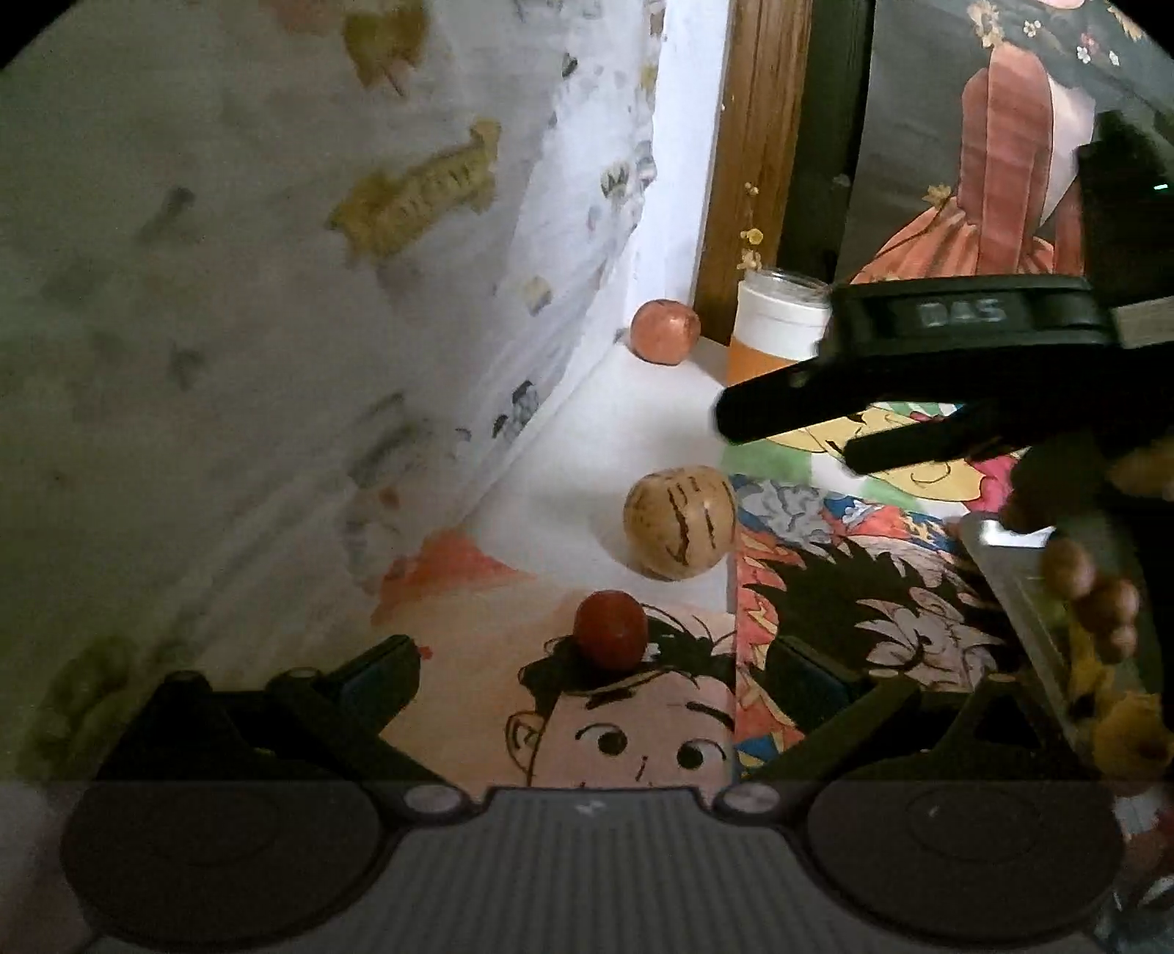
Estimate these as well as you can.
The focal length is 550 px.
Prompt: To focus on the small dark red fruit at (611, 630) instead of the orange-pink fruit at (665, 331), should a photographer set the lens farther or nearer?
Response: nearer

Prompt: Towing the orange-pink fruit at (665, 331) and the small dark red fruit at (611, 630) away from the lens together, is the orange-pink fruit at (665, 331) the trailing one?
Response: no

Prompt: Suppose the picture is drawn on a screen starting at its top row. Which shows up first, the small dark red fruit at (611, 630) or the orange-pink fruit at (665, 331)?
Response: the orange-pink fruit

